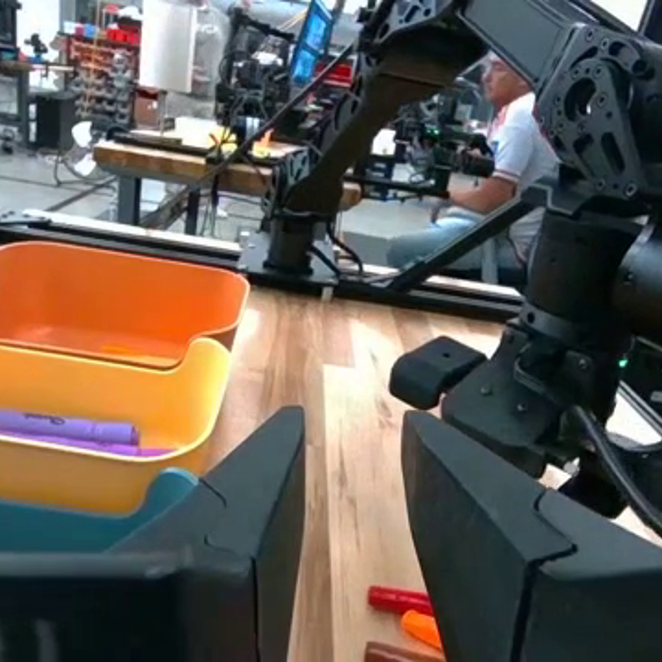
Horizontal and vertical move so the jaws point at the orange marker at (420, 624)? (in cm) Right 4.5 cm / down 18.9 cm.
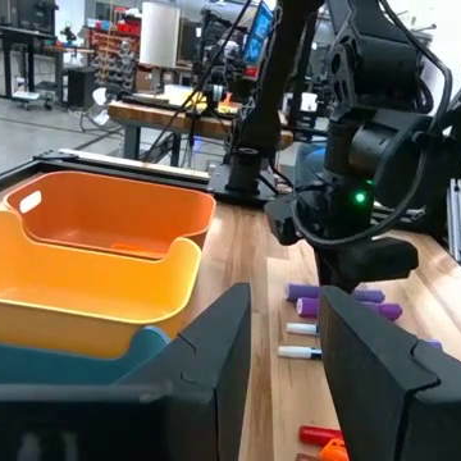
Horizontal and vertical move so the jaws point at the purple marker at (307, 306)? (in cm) Right 4.7 cm / down 18.0 cm.
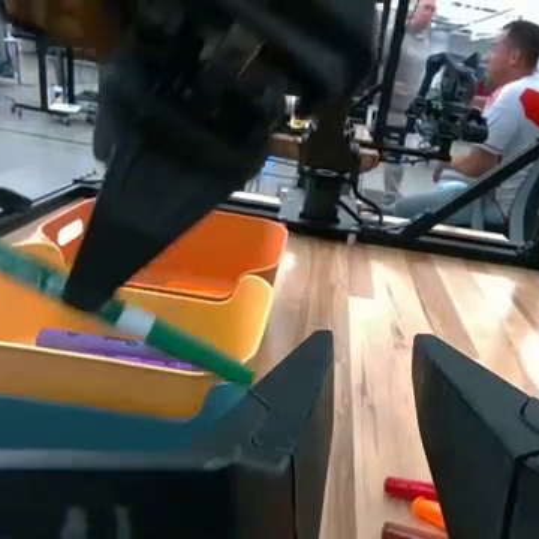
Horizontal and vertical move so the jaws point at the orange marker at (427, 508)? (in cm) Right 4.5 cm / down 18.9 cm.
